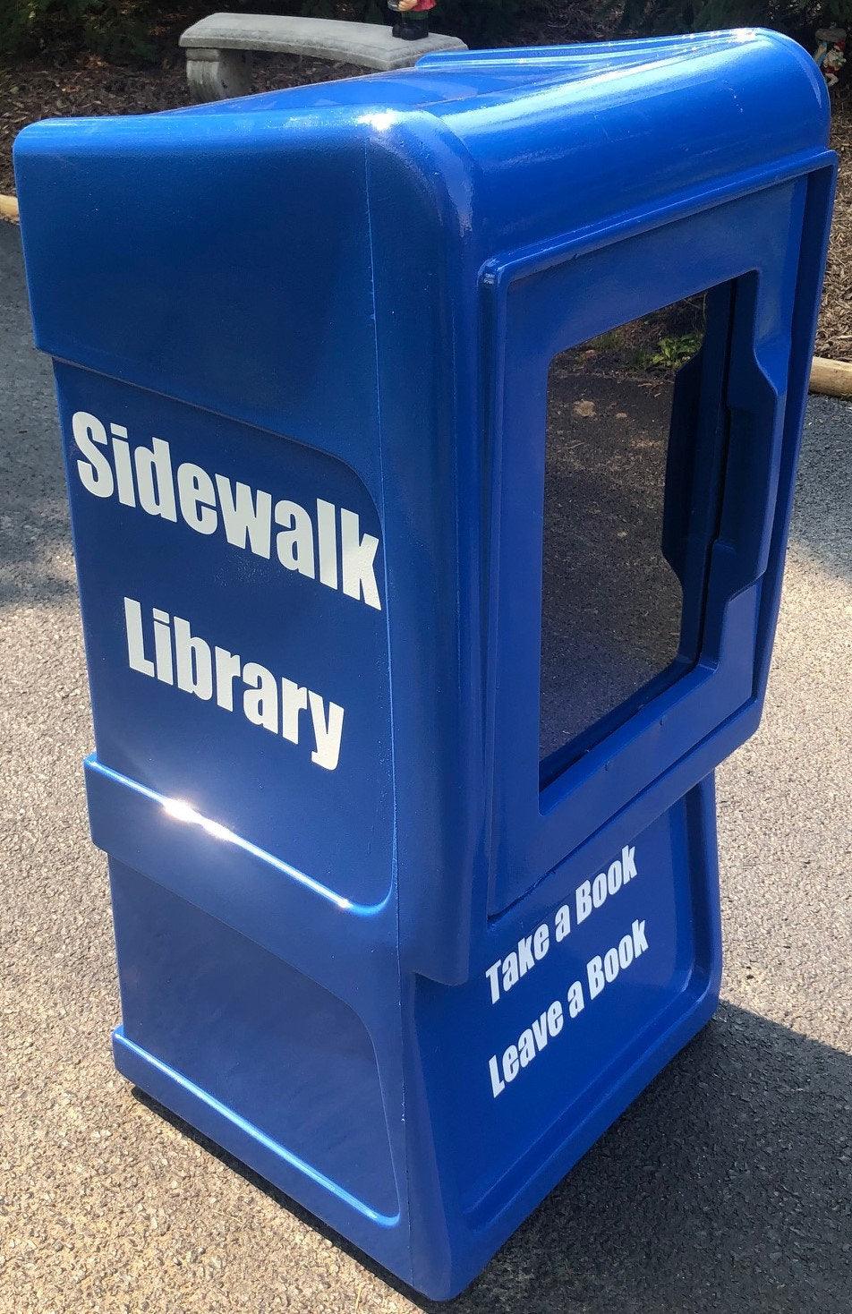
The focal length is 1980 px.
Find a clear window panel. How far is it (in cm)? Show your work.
Pixel: (610, 530)
Edges: (579, 755), (634, 320)
Size in pixels = sqrt((634 - 579)^2 + (755 - 320)^2) = 438 px
True size ≈ 48.7 cm
Depth = focal length * true size / size in pixels = 1980 * 48.7 / 438 = 220.2 cm
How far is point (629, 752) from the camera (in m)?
2.214
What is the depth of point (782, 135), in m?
2.053
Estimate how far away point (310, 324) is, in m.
1.880
